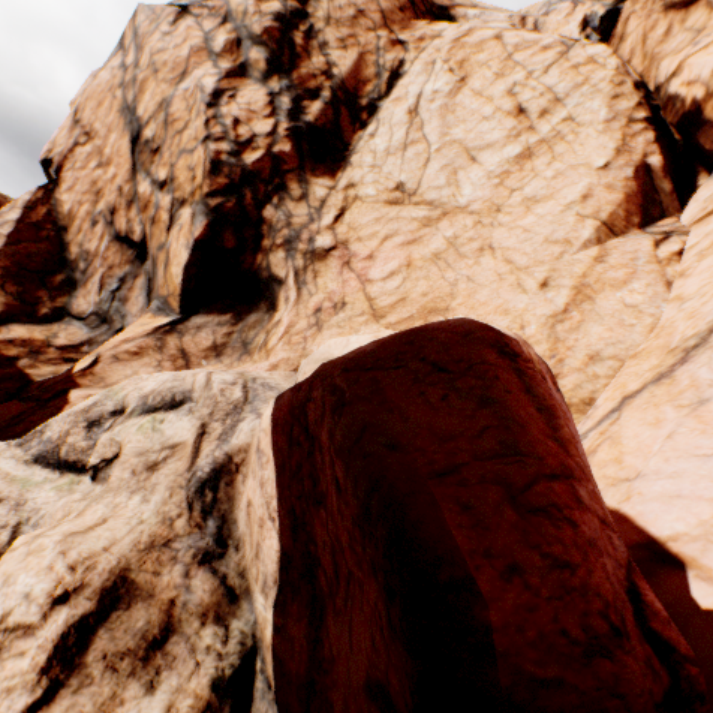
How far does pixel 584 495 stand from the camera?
2328 millimetres

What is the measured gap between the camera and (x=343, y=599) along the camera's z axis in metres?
2.83

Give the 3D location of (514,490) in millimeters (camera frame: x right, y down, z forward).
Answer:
(773, 657, 2220)

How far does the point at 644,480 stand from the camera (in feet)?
18.3

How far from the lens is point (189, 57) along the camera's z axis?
18.9 metres

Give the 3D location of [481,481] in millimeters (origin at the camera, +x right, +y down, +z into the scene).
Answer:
(621, 621, 2266)

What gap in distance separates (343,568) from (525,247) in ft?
35.6

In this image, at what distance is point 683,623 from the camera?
365 cm

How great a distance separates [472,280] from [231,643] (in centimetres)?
990

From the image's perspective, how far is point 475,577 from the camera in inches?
72.9

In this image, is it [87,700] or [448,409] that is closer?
[448,409]

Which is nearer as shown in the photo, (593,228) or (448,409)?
(448,409)

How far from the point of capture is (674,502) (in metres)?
4.96

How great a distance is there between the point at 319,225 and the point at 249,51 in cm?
772

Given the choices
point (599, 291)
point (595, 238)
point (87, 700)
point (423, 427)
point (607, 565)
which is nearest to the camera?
point (607, 565)

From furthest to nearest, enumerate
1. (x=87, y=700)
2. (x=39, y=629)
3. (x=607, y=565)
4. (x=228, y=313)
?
(x=228, y=313) > (x=39, y=629) > (x=87, y=700) > (x=607, y=565)

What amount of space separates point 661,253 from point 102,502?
11743 mm

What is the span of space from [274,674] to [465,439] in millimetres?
2955

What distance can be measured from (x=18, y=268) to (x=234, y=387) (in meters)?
18.4

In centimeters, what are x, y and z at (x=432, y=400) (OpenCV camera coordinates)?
(45, 27, 277)

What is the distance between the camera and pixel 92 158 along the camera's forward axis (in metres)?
22.1

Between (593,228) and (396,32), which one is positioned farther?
(396,32)

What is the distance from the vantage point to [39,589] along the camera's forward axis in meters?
4.45
